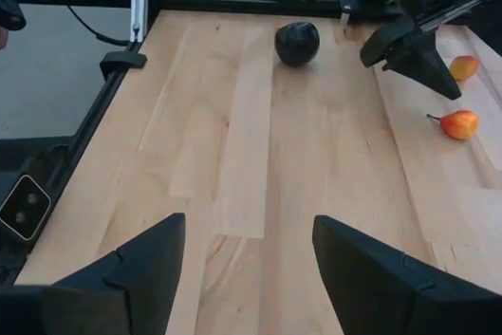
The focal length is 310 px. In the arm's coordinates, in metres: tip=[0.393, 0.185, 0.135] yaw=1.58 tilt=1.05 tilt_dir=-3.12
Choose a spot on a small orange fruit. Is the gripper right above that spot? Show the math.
Small orange fruit: at (466, 63)
Where the gripper would land: (246, 327)
Gap right in the picture ≈ 0.294 m
Gap up in the picture ≈ 0.302 m
Picture right, in the arm's axes = (cos(yaw), sin(yaw)) = (cos(1.58), sin(1.58)) = (-0.009, 1.000)
Picture up, in the arm's axes = (-sin(yaw), cos(yaw)) = (-1.000, -0.009)
Move = gap right * picture right + gap up * picture up = 0.294 * (-0.009, 1.000) + 0.302 * (-1.000, -0.009) = (-0.305, 0.291) m
Target = tip + move = (0.393, 0.185) + (-0.305, 0.291) = (0.088, 0.476) m
Length of the move = sqrt((-0.305)^2 + 0.291^2) = 0.422 m
Lined up (within 0.02 m)? 0.422 >= 0.02, so no
